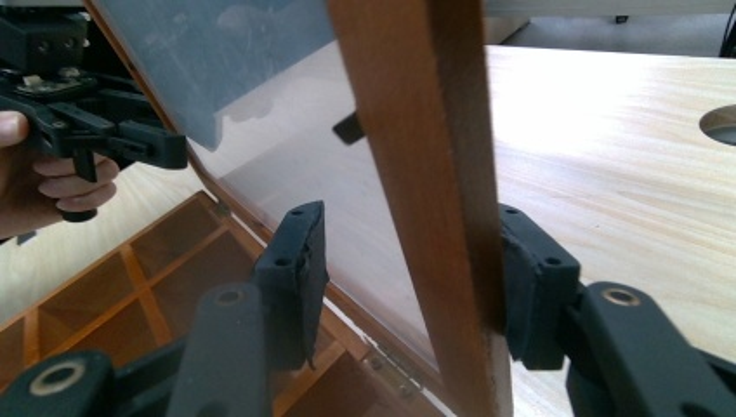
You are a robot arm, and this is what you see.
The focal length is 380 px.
checking depth order, the spot at [408, 138] or the spot at [226, 152] nearer the camera?
spot at [408, 138]
Which one is closer to the lens, the spot at [528, 379] or the spot at [37, 226], in this image?
spot at [528, 379]
what is distance of the spot at [540, 148] to the camera
Report lengths in mm. Digits only.
285
is the spot at [188, 127] closer than 400 mm to the camera
Write 1 for yes and 0 for no.
1
Between the spot at [408, 138] and the spot at [226, 152], what's the distance? Report lengths in mm. Digits only.
172
